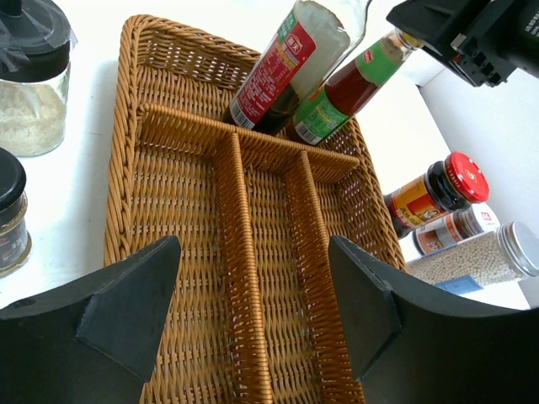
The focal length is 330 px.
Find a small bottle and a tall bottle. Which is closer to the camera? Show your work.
Small bottle: pixel (457, 226), depth ≈ 44.2 cm
Tall bottle: pixel (321, 31), depth ≈ 26.5 cm
Depths: 26.5 < 44.2
Closer to the camera: tall bottle
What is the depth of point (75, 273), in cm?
24.7
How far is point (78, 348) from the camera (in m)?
0.071
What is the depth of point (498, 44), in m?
0.240
